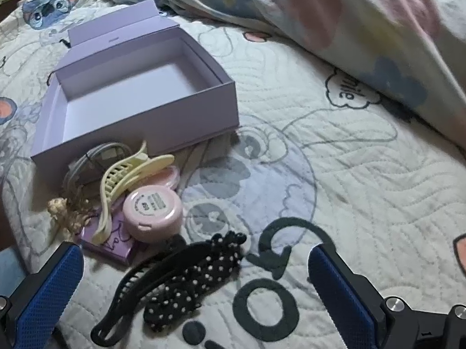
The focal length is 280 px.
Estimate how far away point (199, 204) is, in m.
0.254
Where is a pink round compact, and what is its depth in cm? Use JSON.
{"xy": [152, 210], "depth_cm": 21.5}
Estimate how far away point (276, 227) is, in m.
0.229
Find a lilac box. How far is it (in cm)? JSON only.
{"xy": [132, 80], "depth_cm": 41.6}
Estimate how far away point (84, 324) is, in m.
0.178
